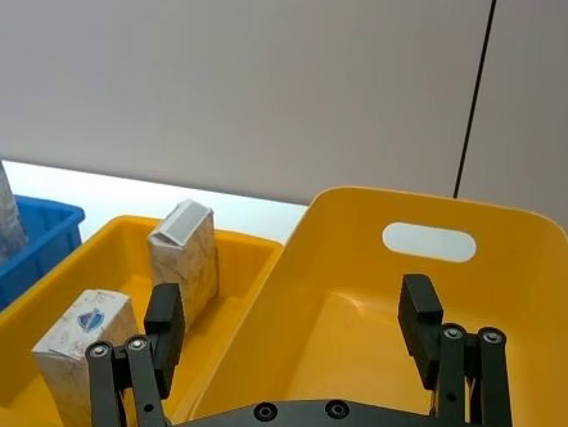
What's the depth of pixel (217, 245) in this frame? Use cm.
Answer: roughly 46.7 cm
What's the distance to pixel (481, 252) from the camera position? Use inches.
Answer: roughly 17.5 in
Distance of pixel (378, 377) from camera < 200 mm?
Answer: no
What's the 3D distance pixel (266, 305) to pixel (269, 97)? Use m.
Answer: roughly 0.320 m
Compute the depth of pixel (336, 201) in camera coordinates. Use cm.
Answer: roughly 45.3 cm
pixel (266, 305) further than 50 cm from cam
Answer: no
